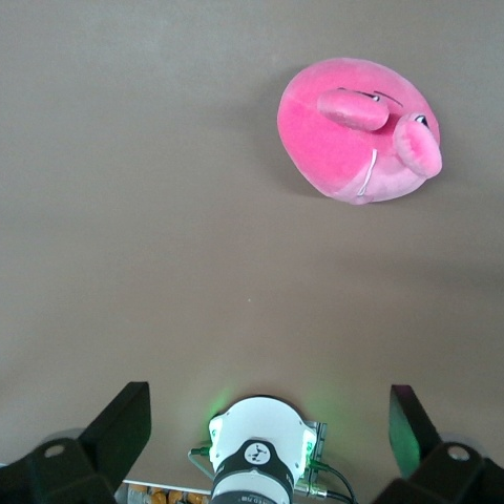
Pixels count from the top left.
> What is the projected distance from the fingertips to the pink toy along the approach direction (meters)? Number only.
0.235
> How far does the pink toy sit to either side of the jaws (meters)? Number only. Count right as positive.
0.070
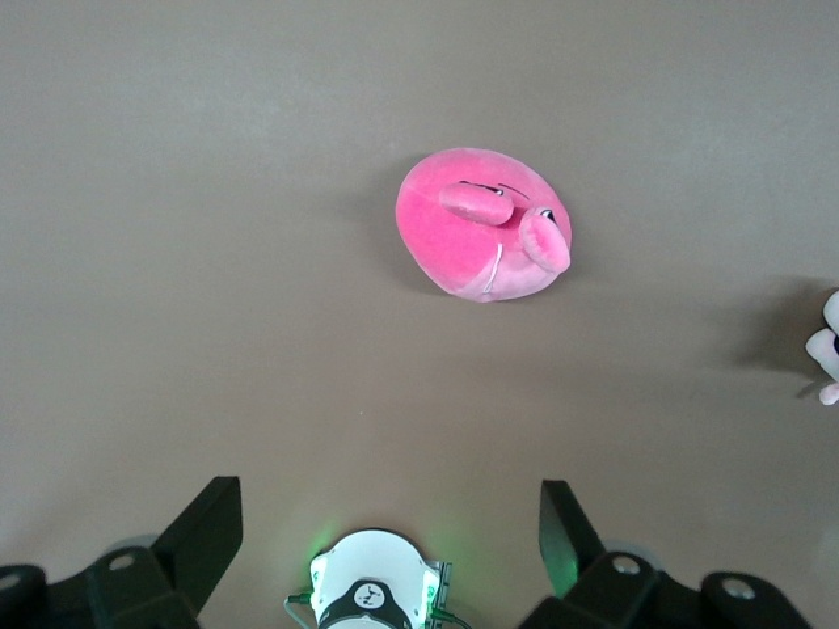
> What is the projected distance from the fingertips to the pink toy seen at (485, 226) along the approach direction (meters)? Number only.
0.304
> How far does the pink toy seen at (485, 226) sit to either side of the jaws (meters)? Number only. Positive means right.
0.066
